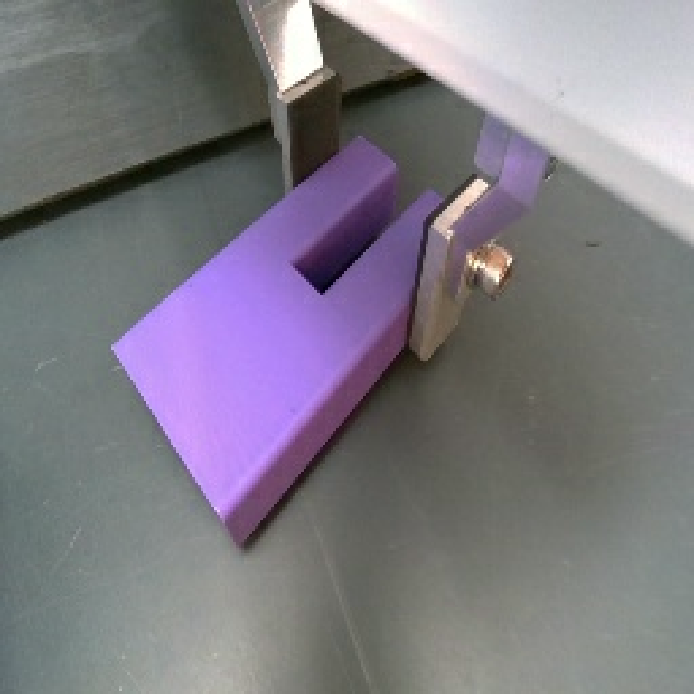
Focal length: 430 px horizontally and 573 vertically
Which of the surface at (619, 662) and the surface at (296, 33) is at the greater distance from the camera?
A. the surface at (619, 662) B. the surface at (296, 33)
Answer: B. the surface at (296, 33)
Tell me if the surface at (261, 207) is nearer to the camera than 8 cm.
A. Yes B. No
Answer: B. No
I need to know which of the surface at (459, 524) and the surface at (418, 93) is farther from the camera.
A. the surface at (459, 524) B. the surface at (418, 93)
Answer: B. the surface at (418, 93)
Say how far the surface at (296, 33) is from the surface at (418, 93).
A. 1.0 cm B. 2.1 cm C. 4.4 cm D. 9.2 cm
Answer: D. 9.2 cm
Determine the distance from the surface at (353, 478) to the surface at (459, 524).
A. 2.1 cm B. 4.7 cm C. 7.0 cm D. 3.2 cm
Answer: D. 3.2 cm
